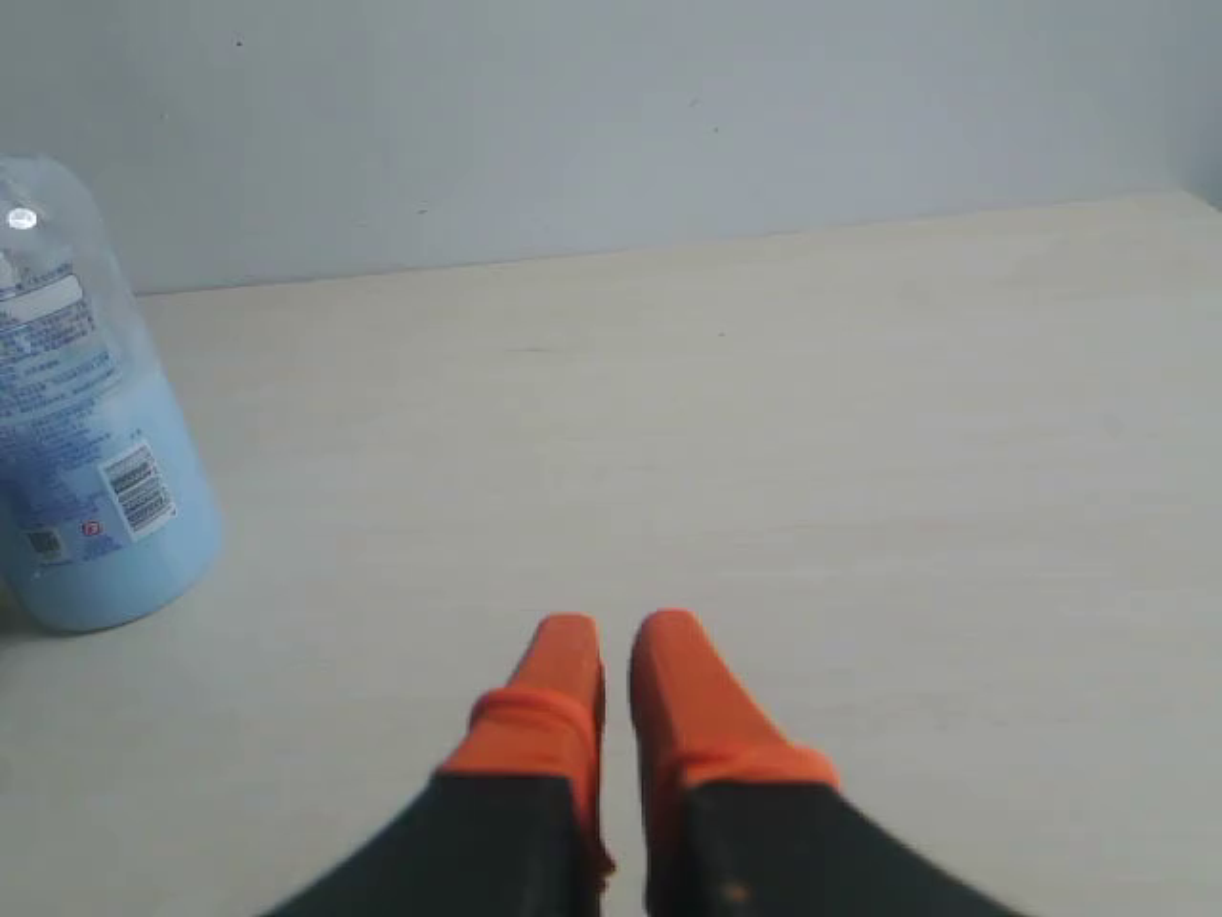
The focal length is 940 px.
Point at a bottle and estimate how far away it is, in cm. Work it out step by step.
Position in the image: (86, 461)
Edge pixels: (109, 245), (109, 627)
Size in the image = 627 − 245 = 382 px
Real size ≈ 15.8 cm
Distance = focal length × real size / size in the image = 940 × 15.8 / 382 = 38.9 cm
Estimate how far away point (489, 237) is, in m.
0.68
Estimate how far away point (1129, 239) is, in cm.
61.8
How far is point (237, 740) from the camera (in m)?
0.34
